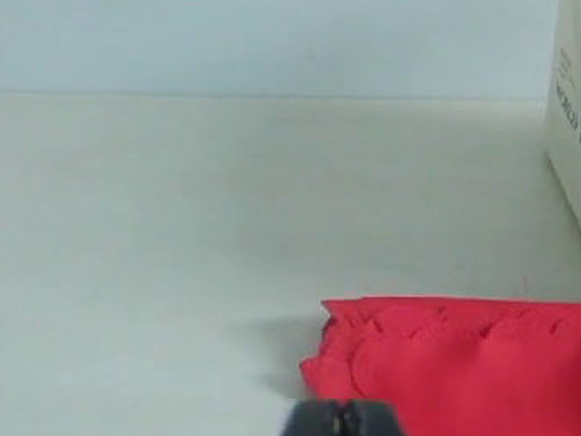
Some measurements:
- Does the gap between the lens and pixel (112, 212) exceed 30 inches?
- no
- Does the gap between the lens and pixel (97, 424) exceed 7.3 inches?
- yes
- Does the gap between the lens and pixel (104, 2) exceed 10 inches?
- yes
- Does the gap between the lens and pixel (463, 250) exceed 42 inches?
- no
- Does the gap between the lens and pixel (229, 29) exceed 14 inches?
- yes
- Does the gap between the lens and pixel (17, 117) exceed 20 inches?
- yes
